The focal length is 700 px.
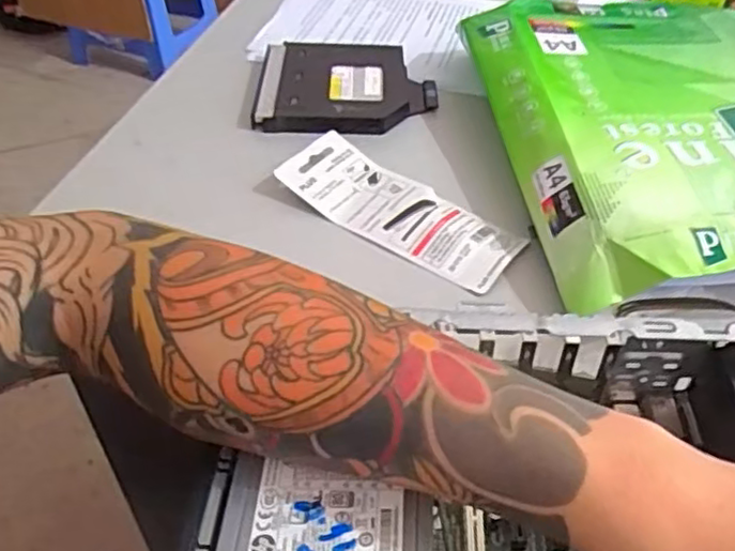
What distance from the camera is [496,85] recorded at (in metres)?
0.560

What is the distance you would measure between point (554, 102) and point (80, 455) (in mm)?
1081

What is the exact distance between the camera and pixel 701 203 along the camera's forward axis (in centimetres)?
42.5

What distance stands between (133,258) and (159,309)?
0.027m

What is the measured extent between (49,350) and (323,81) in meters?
0.423

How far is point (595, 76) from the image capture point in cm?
55.7

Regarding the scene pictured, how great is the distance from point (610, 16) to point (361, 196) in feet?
1.036

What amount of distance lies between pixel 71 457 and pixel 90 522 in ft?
0.476

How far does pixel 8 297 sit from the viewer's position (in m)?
0.262

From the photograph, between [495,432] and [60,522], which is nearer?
[495,432]

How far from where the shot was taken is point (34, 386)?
1354mm

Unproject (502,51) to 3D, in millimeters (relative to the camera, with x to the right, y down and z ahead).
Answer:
(114, -187, 581)

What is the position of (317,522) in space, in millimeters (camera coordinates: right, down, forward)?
(-17, 86, 248)

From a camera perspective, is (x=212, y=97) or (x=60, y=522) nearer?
(x=212, y=97)

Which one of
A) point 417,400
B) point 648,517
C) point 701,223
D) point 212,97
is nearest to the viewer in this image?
point 648,517

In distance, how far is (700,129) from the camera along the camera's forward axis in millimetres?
496

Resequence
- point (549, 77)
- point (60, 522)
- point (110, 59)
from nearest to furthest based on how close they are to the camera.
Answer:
point (549, 77) < point (60, 522) < point (110, 59)

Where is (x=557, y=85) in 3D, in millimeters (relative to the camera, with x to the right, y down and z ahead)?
(150, -149, 537)

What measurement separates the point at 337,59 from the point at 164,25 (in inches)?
72.59

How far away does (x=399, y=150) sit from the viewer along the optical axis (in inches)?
23.86

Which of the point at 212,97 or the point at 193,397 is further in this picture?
the point at 212,97

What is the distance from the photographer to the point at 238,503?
0.842 ft

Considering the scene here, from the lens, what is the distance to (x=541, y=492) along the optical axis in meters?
0.210
